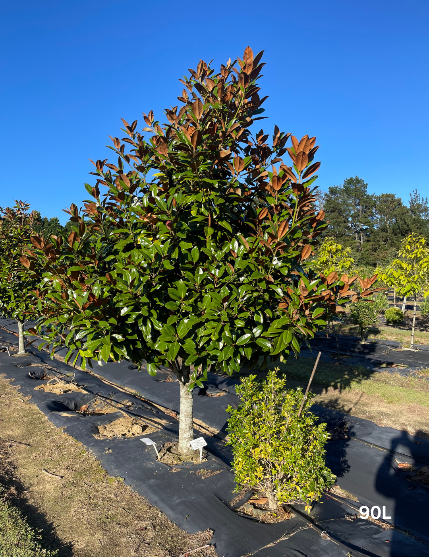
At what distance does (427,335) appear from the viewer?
17.6 m

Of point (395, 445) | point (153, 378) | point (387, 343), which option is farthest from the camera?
point (387, 343)

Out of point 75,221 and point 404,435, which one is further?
point 404,435

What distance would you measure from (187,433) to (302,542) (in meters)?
2.36

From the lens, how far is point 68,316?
13.0 feet

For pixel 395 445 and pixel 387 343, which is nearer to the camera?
pixel 395 445

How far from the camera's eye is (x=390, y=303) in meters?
29.9

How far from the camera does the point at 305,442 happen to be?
3996mm

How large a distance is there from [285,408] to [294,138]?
2.91 m

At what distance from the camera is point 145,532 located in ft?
12.7

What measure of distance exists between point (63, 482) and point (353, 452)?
186 inches

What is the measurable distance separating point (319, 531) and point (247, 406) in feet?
4.80

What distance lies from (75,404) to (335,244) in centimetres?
1178

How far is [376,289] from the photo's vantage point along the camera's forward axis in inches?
138

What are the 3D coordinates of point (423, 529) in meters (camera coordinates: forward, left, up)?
(4.26, -2.56, -3.06)

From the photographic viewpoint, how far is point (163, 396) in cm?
913

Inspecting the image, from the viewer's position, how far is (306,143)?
3.44 metres

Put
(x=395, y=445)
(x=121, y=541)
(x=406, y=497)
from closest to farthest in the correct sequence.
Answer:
(x=121, y=541), (x=406, y=497), (x=395, y=445)

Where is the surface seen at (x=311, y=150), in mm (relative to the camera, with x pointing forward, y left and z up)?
(3490, -969, 1283)

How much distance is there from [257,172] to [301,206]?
98cm

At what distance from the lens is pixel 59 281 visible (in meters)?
3.93

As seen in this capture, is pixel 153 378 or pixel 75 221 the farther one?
pixel 153 378

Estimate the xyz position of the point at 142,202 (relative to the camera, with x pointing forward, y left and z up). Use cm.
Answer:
(430, 89, 94)
